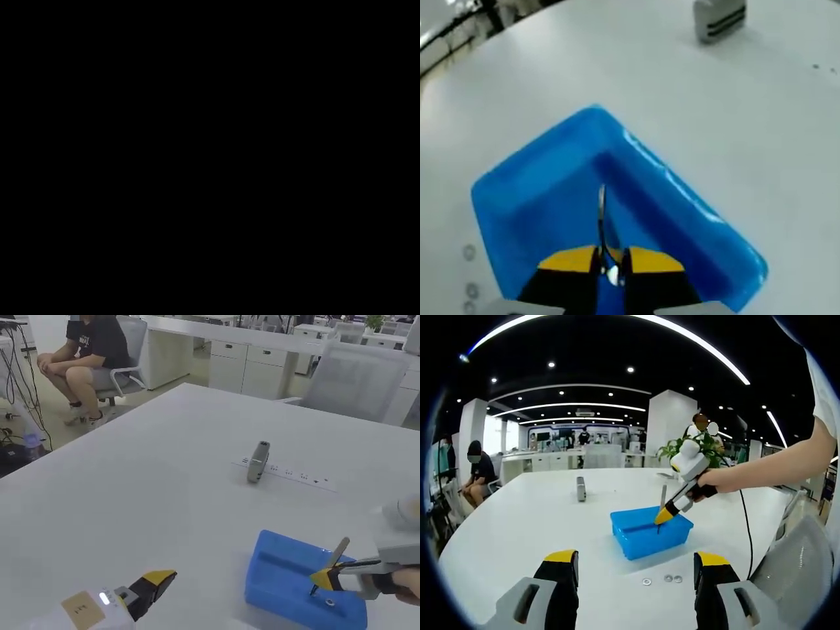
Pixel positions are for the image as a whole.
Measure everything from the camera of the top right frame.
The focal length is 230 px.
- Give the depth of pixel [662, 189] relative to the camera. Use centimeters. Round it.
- 15 centimetres
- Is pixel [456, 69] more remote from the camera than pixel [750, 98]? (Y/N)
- Y
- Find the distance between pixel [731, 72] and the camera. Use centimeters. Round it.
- 26 centimetres
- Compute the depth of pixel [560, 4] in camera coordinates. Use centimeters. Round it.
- 56 centimetres
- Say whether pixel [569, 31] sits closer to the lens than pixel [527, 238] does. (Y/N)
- N
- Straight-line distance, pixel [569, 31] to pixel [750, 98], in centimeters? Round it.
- 37 centimetres
